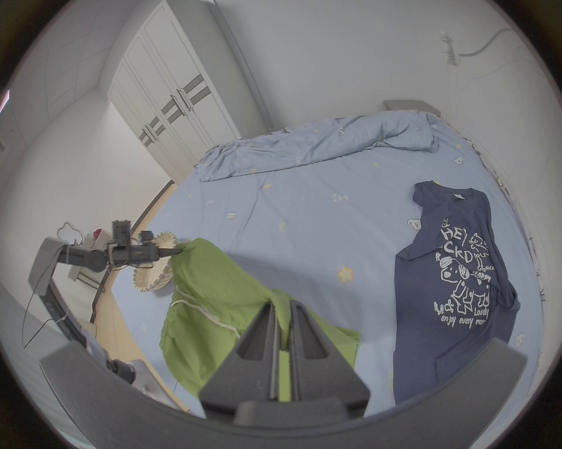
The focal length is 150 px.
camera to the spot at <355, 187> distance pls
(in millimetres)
Estimated at 443 millimetres.
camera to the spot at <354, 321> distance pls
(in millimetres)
Estimated at 238 millimetres.
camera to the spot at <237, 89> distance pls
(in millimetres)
Estimated at 1043 millimetres.
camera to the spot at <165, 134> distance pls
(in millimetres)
Estimated at 1295 millimetres.
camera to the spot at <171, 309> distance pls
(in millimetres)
Estimated at 335 millimetres.
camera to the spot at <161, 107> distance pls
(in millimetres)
Estimated at 1009 millimetres.
